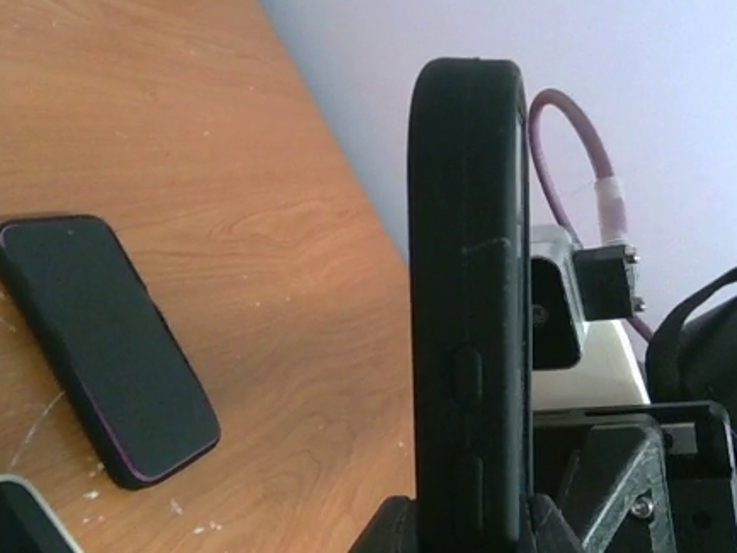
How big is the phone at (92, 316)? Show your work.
True size ≈ 15.0 cm
Opposite edges: (37, 218), (177, 468)
Size in pixels = √((177 - 37)² + (468 - 218)²) = 287 px
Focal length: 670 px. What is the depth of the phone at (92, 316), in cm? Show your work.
Depth = focal length · true size / size in pixels = 670 · 15.0 / 287 = 35.0 cm
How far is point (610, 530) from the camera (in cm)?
17.5
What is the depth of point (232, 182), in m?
0.55
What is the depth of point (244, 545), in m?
0.38
